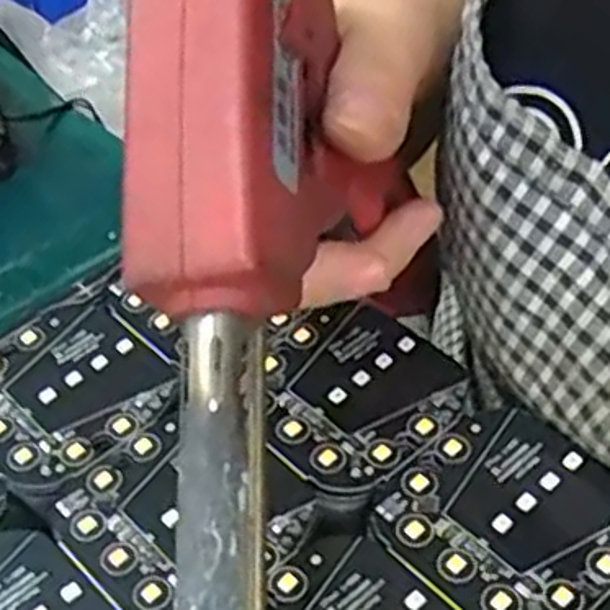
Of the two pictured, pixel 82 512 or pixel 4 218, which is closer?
pixel 82 512

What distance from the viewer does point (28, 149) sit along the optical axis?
0.430 metres

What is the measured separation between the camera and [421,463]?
0.764ft

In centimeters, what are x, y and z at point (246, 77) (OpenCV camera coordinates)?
(-1.1, -4.0, 17.5)

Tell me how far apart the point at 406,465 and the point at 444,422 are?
16 millimetres

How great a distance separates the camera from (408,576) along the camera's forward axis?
8.26 inches

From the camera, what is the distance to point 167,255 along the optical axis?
16.9 cm

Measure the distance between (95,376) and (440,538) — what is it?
0.337 feet

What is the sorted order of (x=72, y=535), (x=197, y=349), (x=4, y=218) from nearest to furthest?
1. (x=197, y=349)
2. (x=72, y=535)
3. (x=4, y=218)

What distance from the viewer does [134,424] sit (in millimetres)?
244

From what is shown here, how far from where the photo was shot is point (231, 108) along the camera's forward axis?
0.568ft

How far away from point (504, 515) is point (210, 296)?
95 mm

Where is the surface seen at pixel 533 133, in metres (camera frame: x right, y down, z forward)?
(0.049, -0.036, 0.216)

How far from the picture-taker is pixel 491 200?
0.229 meters

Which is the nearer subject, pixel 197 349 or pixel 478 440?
pixel 197 349

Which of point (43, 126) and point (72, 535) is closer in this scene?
point (72, 535)

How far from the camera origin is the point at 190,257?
0.168 metres

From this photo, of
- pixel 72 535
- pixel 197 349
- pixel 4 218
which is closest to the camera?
pixel 197 349

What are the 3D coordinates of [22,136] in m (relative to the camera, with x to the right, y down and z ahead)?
(-0.125, -0.073, 0.430)

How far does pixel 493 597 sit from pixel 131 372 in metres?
0.113

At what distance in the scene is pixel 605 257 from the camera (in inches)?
8.53

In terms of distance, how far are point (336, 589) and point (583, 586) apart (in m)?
0.054

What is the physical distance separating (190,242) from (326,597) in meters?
0.088
